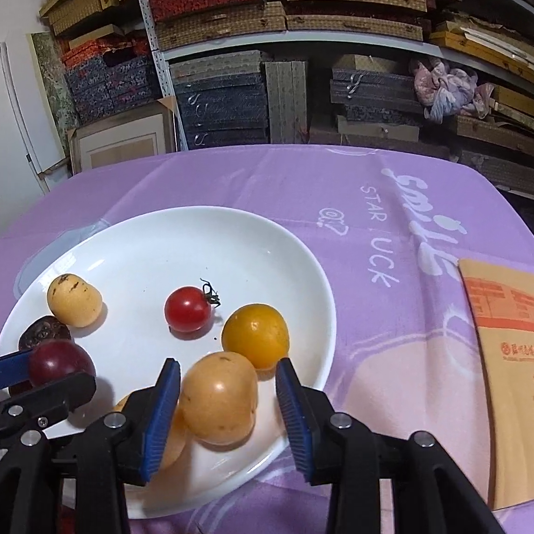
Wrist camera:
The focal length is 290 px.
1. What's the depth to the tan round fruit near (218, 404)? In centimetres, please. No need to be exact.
I'd estimate 12 cm.
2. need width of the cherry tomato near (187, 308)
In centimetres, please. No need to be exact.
That'd be about 4 cm.
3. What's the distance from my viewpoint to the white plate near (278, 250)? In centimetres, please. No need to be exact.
That's 21 cm.
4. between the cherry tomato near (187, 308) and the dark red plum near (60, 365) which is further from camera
The cherry tomato, it's more distant.
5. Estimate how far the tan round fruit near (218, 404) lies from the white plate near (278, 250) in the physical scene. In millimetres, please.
131 mm
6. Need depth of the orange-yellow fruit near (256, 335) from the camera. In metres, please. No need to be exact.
That's 0.15 m.
